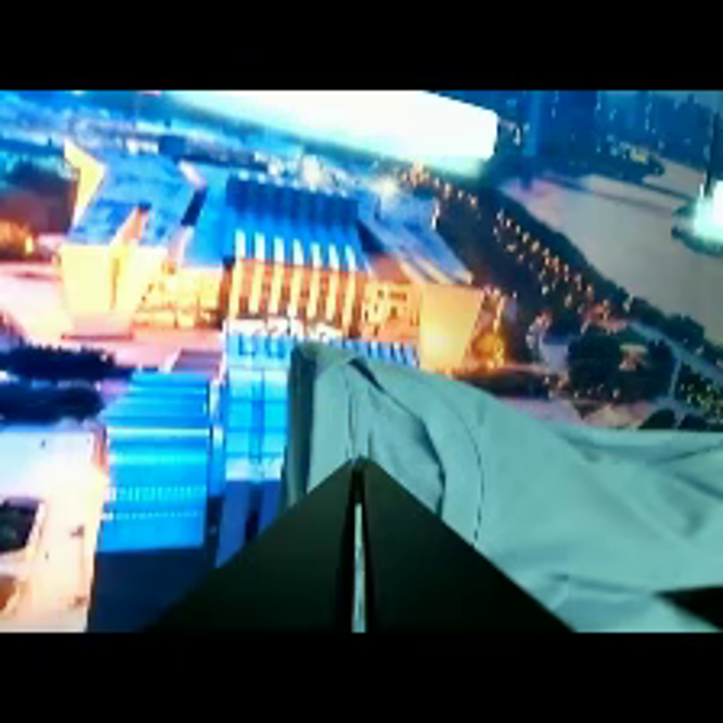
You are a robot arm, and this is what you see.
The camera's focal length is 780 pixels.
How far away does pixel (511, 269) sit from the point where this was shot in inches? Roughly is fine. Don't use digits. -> Seventeen inches.
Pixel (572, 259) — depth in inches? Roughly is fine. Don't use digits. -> Eighteen inches.
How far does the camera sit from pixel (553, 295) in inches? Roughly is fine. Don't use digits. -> Eighteen inches.
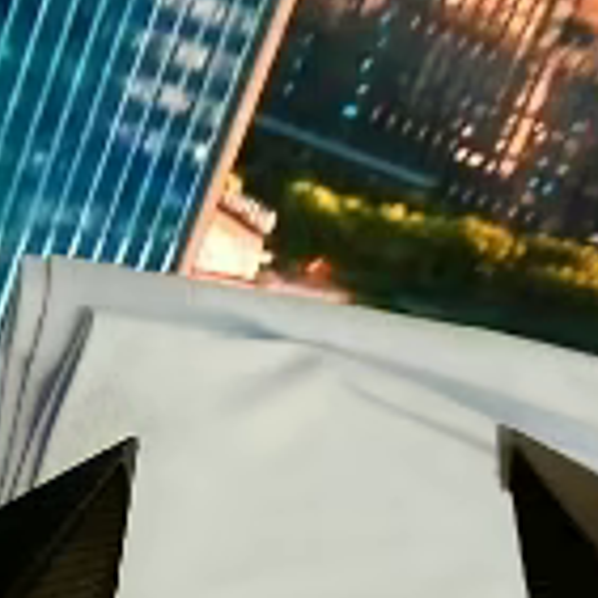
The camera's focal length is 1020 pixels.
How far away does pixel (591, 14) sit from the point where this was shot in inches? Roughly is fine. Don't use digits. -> Eleven inches.
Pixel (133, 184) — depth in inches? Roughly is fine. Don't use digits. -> Ten inches.
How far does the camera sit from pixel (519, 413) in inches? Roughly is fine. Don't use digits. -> Thirteen inches.
